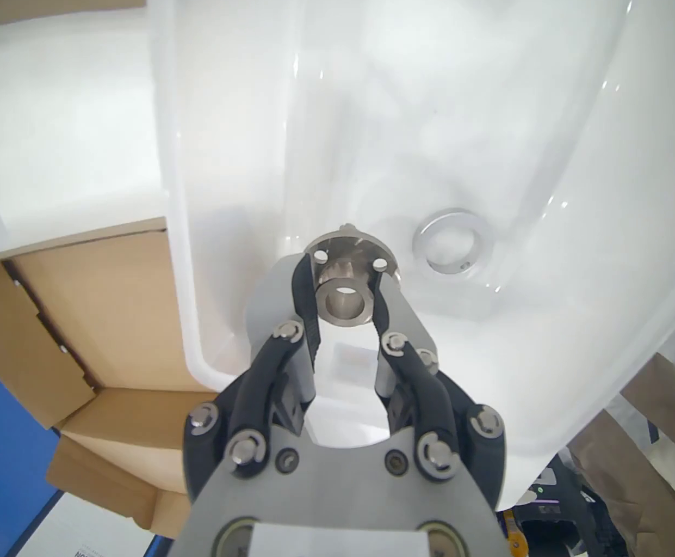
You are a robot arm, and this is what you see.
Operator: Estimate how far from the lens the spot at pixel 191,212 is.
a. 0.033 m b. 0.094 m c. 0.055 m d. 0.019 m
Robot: b. 0.094 m
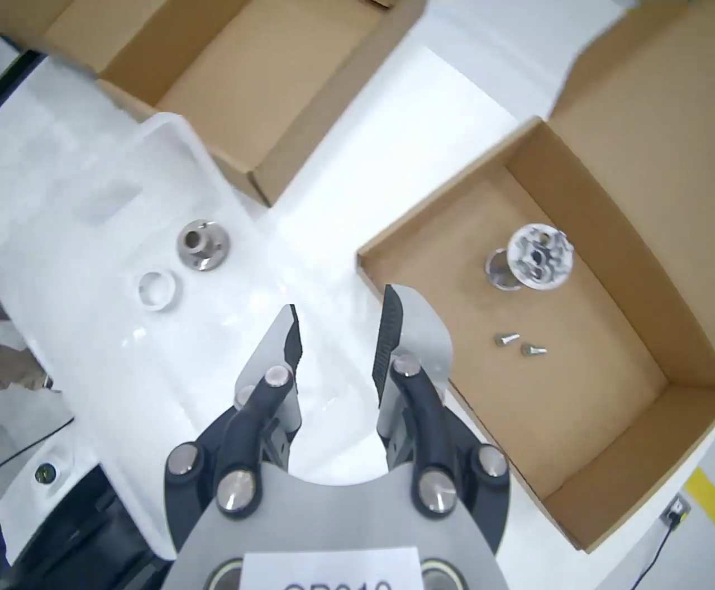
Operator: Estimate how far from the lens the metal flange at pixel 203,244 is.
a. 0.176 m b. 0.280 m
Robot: b. 0.280 m
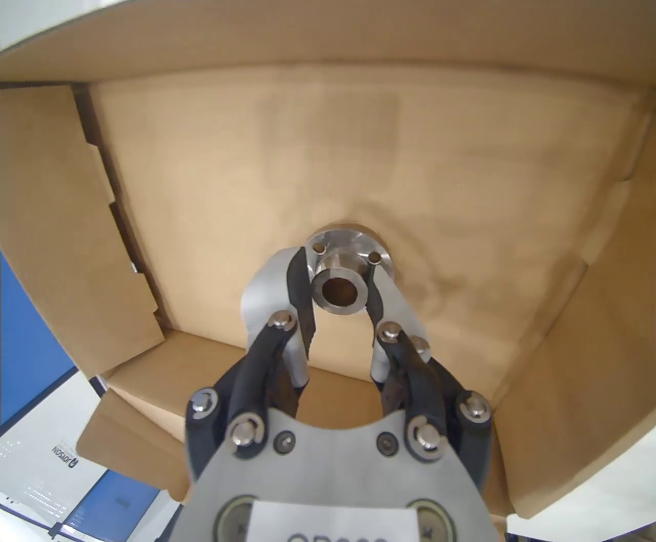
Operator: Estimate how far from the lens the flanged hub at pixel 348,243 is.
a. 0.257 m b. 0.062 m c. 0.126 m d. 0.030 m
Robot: c. 0.126 m
